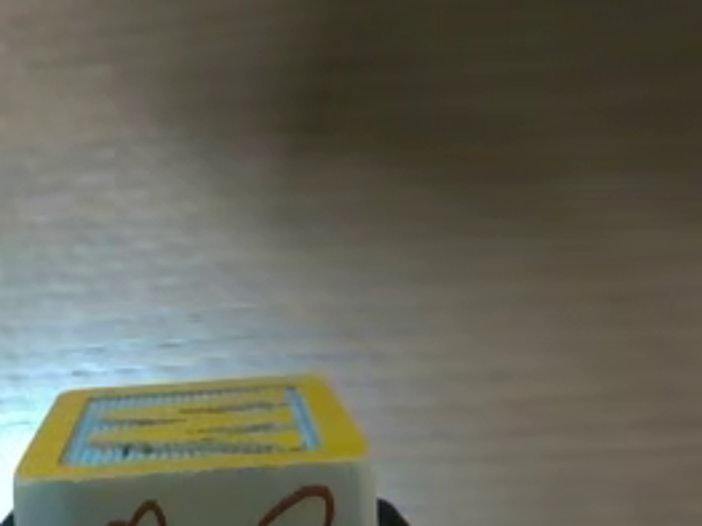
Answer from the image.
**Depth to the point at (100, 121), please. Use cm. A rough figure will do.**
About 17 centimeters from the camera.

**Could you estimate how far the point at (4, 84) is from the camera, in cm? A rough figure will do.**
About 17 centimeters.

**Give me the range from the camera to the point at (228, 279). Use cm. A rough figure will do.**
The camera is 17 centimeters from the point at (228, 279).

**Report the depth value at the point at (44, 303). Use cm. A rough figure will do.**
I'd say 17 centimeters.

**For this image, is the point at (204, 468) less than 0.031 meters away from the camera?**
No.

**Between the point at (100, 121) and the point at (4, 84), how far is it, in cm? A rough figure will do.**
It comes to 2 centimeters.

